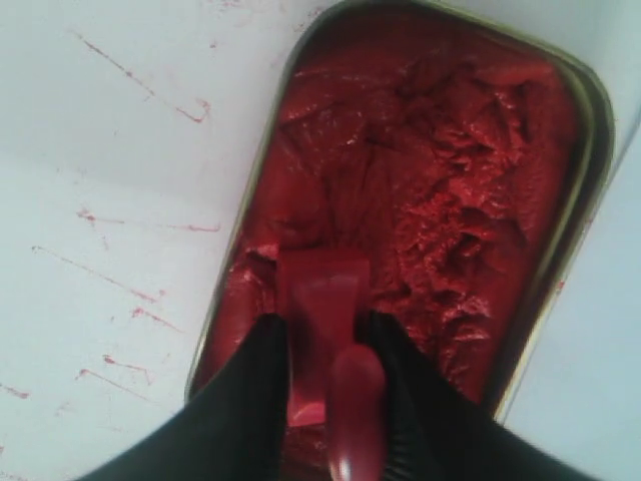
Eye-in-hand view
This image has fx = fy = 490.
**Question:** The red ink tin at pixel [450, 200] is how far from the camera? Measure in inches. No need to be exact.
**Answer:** 6

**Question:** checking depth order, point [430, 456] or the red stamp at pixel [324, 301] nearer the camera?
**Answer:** point [430, 456]

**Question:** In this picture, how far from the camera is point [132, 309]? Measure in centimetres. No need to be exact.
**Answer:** 15

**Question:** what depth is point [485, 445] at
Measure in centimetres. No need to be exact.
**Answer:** 7

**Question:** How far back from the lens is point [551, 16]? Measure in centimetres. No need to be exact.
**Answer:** 14

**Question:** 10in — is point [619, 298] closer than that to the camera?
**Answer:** yes

